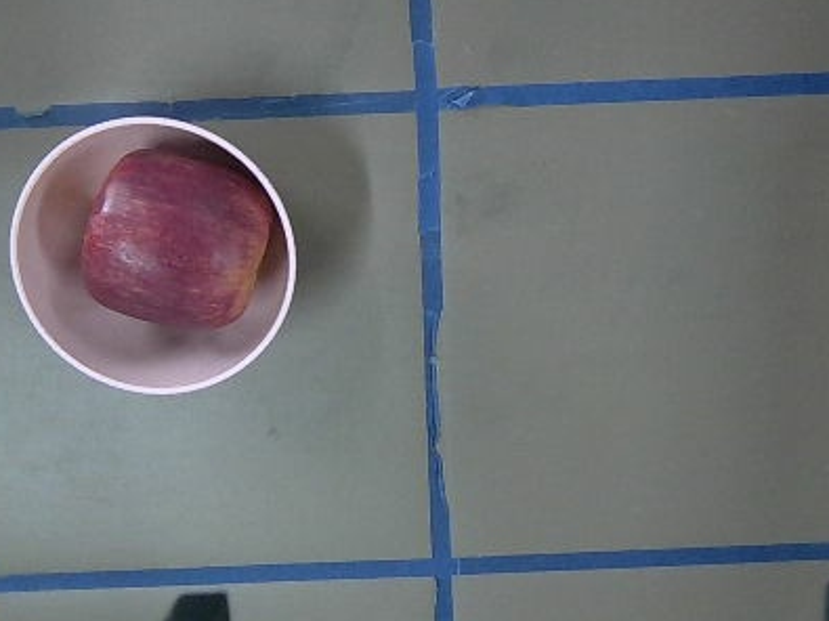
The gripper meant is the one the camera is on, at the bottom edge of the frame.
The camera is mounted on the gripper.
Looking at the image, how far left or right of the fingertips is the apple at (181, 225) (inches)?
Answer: Left 4.9 in.
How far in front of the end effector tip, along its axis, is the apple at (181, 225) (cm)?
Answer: About 24.3 cm.
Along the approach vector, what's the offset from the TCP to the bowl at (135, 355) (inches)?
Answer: About 10.7 in.
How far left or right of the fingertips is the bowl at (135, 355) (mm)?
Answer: Left 154 mm.
